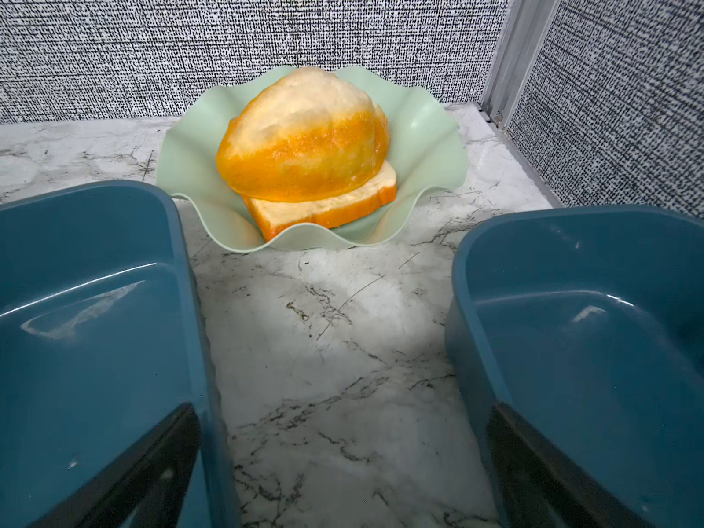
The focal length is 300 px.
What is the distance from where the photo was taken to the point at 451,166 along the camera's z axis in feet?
0.647

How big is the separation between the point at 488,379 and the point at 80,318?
243 millimetres

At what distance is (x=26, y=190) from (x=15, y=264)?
16.2 cm

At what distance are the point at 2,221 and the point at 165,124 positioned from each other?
0.831ft

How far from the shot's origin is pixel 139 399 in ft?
0.534

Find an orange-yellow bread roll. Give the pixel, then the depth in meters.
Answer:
(300, 136), 0.188 meters

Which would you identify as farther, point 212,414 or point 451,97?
point 451,97

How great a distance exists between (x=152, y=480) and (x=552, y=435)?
0.177 m

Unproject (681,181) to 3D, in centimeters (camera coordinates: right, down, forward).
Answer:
(25.2, -5.8, 22.9)

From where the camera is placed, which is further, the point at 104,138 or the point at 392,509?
the point at 104,138

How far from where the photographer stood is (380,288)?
0.681 feet

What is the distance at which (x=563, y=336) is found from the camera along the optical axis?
0.627 ft

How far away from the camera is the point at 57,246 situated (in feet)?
0.600

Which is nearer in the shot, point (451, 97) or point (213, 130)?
point (213, 130)

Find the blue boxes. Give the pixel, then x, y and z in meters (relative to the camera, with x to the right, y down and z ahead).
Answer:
(49,343), at (-0.188, 0.046, 0.182)

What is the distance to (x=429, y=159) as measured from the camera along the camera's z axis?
22.1cm

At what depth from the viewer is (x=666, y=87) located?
0.771 feet

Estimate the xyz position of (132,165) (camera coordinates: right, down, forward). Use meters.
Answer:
(-0.234, -0.098, 0.310)

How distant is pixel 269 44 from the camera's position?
1.057 ft
